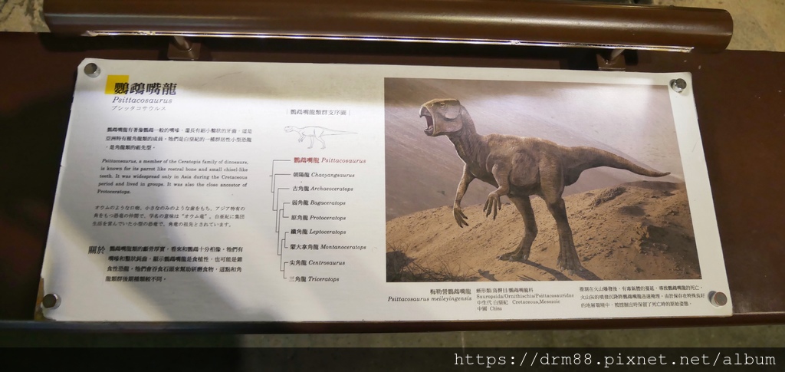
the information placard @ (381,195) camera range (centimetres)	47.6
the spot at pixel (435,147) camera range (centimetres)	50.3
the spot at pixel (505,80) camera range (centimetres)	52.7
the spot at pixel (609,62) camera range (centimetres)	52.8
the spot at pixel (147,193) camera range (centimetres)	46.2
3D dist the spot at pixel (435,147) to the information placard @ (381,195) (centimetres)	7.3
